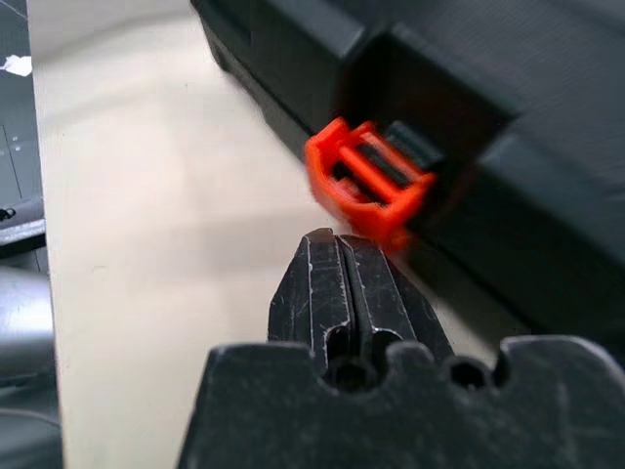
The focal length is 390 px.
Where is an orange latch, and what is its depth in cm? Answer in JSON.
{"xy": [363, 181], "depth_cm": 9.6}
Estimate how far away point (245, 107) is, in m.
0.161
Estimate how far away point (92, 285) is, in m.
0.121
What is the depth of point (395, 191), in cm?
8.9
